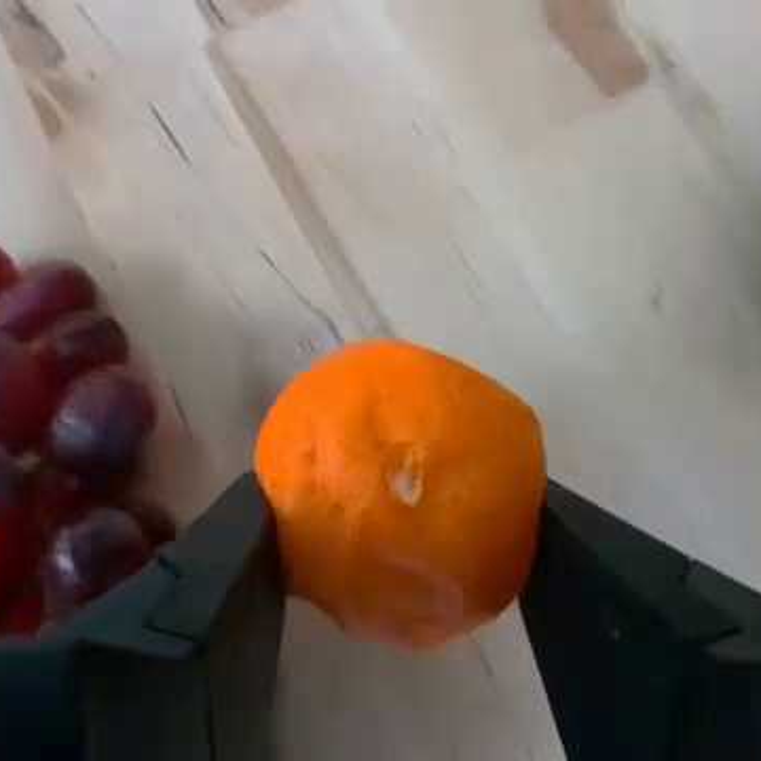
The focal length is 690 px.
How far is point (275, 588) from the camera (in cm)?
9.1
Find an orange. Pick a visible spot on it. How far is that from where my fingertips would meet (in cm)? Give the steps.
Where the fingertips would meet: pixel (412, 506), depth ≈ 11.0 cm
Orange: pixel (398, 444), depth ≈ 8.5 cm
Forward = object depth - fingertip depth = 8.5 - 11.0 = -2.5 cm
Right of the fingertips ≈ -0.4 cm
Down from the fingertips ≈ -1.2 cm
Straight-line distance = √(forward² + right² + down²) = √((-2.5)² + (-0.4)² + (-1.2)²) = 2.8 cm
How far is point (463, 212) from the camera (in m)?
0.149
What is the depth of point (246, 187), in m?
0.155
